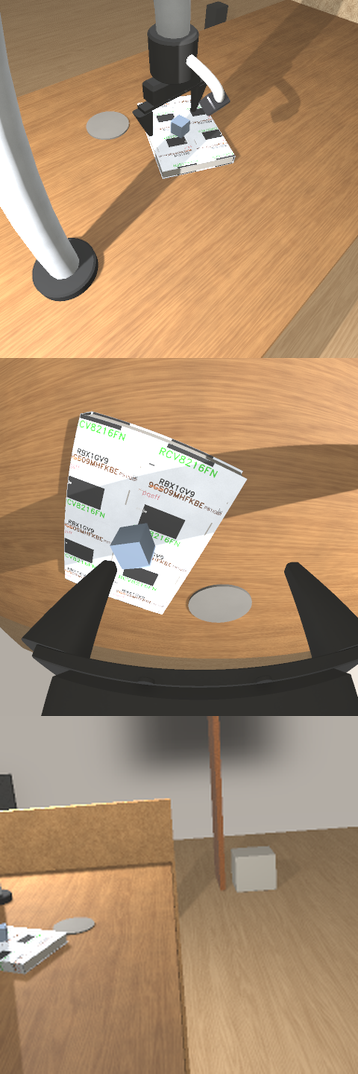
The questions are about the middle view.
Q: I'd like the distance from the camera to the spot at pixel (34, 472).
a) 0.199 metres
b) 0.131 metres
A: a
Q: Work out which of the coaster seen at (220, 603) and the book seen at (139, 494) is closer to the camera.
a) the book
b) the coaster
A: a
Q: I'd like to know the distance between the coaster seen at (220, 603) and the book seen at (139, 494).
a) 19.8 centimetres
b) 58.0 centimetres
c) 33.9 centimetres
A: a
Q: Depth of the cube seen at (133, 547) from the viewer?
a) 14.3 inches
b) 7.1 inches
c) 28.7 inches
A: b
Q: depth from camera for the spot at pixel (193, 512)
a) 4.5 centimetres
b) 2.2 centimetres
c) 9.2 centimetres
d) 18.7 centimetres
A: d
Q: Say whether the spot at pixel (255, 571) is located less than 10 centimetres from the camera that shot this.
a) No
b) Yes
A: a
